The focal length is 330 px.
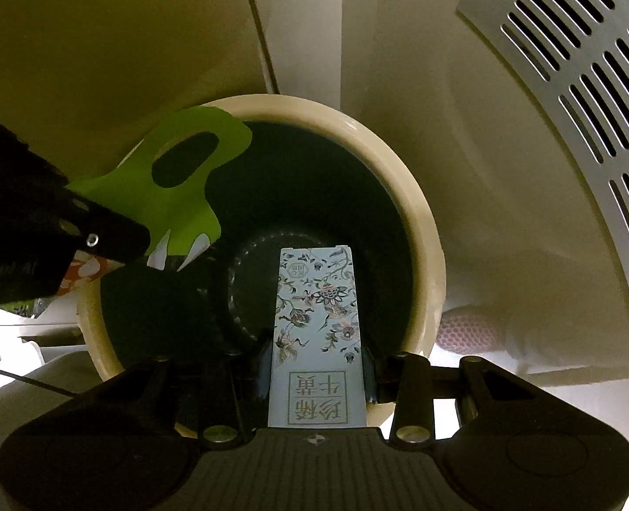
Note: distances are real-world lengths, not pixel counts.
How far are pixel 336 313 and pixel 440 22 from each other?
15.2 centimetres

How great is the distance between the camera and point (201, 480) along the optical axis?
0.136 feet

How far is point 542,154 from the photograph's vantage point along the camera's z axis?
0.12 meters

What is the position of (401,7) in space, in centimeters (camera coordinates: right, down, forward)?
(4.9, -14.2, 14.3)

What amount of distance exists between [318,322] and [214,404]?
0.199 ft

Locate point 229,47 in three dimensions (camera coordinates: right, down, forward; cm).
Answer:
(-5.8, -14.3, 18.7)

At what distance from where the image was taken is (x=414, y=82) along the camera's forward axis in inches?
7.22

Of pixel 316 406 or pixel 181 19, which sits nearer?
pixel 316 406

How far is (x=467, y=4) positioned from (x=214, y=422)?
0.583 ft

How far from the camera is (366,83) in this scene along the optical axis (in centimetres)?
24.4

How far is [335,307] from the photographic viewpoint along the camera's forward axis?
13.0cm

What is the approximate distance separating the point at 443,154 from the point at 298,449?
0.665ft

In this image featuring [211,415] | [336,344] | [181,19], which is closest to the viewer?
[211,415]

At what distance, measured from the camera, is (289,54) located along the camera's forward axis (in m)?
0.22

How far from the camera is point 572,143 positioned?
9.7 cm

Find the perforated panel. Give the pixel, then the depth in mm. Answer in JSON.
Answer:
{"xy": [583, 123], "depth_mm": 86}

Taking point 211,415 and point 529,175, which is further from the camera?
point 529,175

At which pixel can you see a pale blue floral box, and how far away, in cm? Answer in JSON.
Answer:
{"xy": [316, 316], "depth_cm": 12.6}

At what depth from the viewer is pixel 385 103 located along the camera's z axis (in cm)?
23.5
